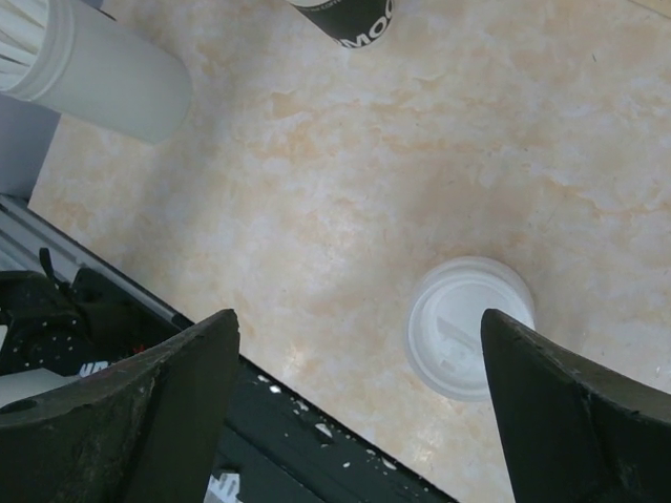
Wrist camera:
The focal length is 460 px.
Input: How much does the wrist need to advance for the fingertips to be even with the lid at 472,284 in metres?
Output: 0.110 m
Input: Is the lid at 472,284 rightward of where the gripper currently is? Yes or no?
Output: Yes
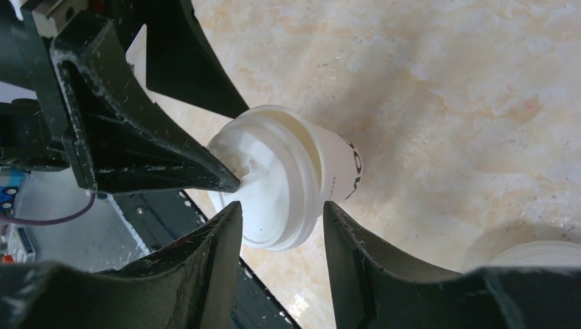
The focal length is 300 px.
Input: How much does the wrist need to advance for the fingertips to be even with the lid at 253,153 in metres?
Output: 0.040 m
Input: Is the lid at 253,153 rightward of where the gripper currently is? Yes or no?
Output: No
